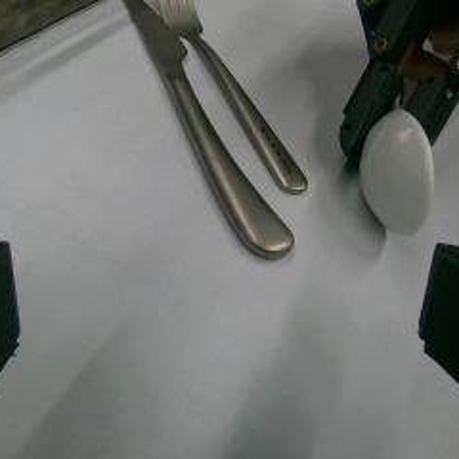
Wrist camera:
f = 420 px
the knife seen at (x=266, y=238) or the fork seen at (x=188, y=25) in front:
knife
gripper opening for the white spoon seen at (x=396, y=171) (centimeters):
2.6
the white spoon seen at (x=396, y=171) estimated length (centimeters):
4.7
